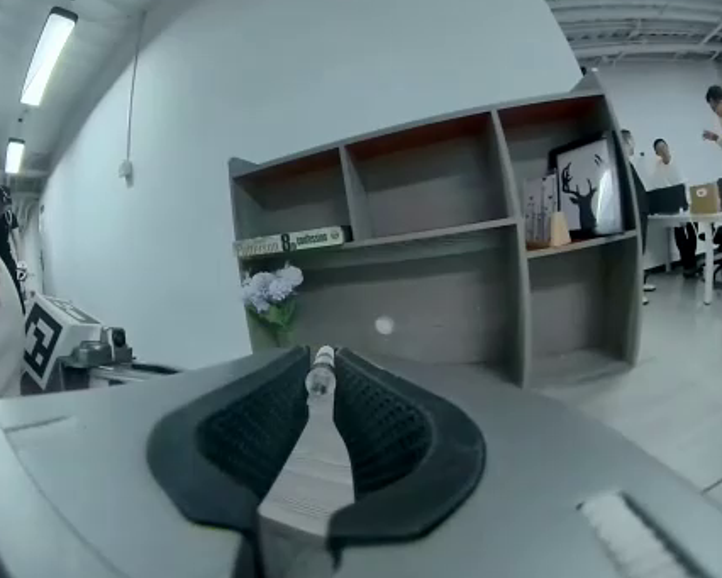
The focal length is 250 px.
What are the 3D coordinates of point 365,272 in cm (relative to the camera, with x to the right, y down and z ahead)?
(1.1, -4.3, 66.7)

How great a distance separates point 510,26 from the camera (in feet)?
1.33

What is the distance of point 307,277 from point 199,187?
2.007ft

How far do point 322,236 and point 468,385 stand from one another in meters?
0.45

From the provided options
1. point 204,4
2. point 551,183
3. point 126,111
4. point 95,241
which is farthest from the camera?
point 95,241

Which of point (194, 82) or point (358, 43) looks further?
point (194, 82)

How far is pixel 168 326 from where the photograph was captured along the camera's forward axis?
3.534 feet

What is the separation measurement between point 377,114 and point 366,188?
0.689 ft

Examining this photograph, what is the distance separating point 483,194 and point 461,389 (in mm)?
431

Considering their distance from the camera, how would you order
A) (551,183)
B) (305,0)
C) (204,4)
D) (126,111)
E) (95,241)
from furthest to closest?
(95,241), (126,111), (204,4), (305,0), (551,183)

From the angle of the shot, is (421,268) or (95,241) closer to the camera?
(421,268)

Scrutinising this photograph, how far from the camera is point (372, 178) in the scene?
1.976ft

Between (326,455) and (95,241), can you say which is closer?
(326,455)

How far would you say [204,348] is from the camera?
1003 mm

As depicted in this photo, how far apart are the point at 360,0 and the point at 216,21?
0.74 m

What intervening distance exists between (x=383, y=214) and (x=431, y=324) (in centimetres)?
30.0

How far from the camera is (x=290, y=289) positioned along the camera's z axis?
52.2 cm

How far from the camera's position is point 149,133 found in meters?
0.88

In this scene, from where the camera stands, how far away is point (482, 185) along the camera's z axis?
0.54 meters

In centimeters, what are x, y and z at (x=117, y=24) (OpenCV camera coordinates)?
(-175.1, -180.6, 68.2)

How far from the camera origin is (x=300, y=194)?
2.141 ft

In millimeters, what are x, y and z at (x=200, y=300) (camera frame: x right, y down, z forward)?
(-649, 76, 949)

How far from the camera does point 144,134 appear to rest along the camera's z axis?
0.90 metres
